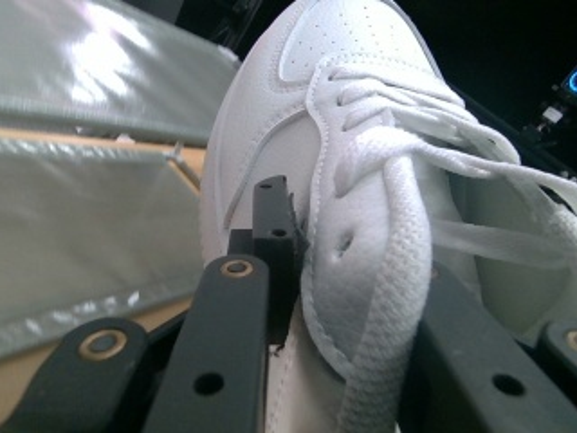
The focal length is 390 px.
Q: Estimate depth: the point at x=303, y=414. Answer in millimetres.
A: roughly 79 mm
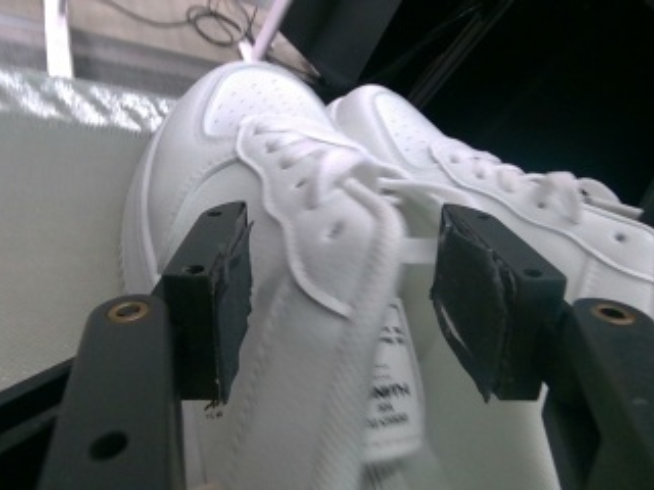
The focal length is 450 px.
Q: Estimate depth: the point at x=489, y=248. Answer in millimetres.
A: roughly 88 mm
